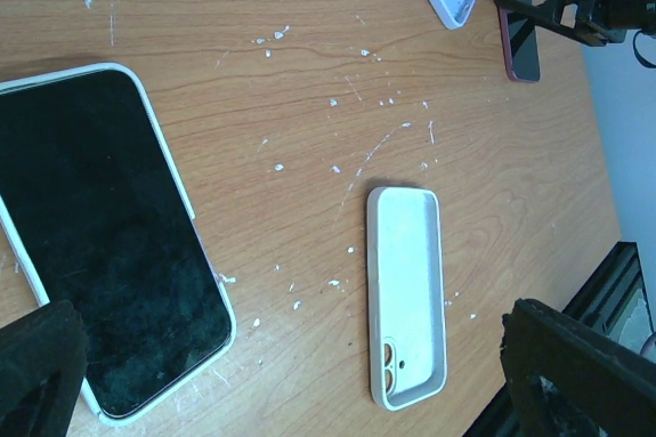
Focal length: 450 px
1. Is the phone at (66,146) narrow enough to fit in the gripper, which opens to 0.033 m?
Nope
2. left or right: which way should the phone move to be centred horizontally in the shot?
Right
